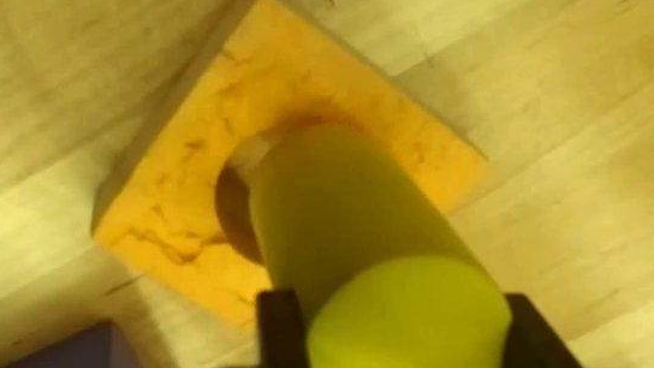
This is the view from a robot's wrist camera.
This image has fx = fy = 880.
The camera's distance to the square located at column 237, row 104 comes out to 21.1cm.
The segment joining the point at column 4, row 312 and the square located at column 237, row 104 has a length of 9.6cm.
Of the point at column 543, row 268 and the point at column 403, row 13, the camera is farther from the point at column 543, row 268.
